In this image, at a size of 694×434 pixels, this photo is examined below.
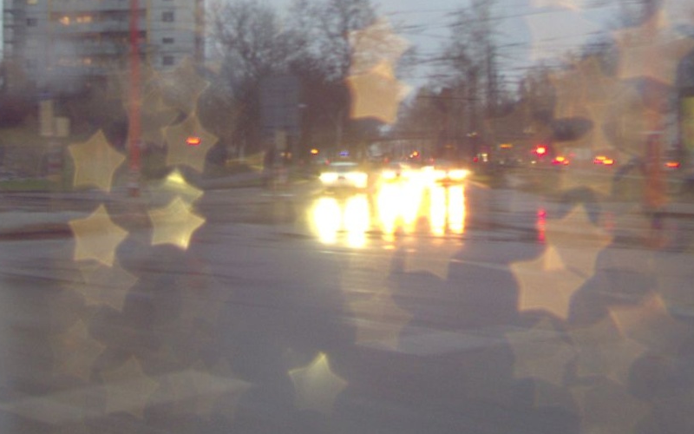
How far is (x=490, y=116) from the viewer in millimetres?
58756

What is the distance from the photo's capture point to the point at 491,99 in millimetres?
58817

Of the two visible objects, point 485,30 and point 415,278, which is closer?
point 415,278

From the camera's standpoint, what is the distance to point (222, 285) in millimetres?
10322

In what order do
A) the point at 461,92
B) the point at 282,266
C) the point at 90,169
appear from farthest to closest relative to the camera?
the point at 461,92 → the point at 90,169 → the point at 282,266

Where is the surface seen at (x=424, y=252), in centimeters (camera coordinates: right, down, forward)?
(113, 51, 1383)

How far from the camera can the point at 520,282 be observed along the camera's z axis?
1060cm

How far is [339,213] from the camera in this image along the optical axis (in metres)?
45.5

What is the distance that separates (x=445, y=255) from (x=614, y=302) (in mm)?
4404

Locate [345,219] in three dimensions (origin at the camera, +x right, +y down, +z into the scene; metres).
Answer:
(-0.18, 0.08, 45.39)

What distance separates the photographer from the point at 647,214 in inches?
1214

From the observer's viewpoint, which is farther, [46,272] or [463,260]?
[463,260]

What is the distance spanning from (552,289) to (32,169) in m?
59.1

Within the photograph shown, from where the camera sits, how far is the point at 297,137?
4944 centimetres

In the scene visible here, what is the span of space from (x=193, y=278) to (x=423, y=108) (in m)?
44.6

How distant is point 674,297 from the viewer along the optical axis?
31.8 feet

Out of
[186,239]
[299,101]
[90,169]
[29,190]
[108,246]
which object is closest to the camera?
[108,246]

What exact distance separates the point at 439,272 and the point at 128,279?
3.90 meters

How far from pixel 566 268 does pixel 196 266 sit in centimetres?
480

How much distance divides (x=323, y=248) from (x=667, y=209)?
1959cm

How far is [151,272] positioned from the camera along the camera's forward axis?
37.6 ft

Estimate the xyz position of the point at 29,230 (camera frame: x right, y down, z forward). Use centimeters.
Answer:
(-747, 36, 1961)
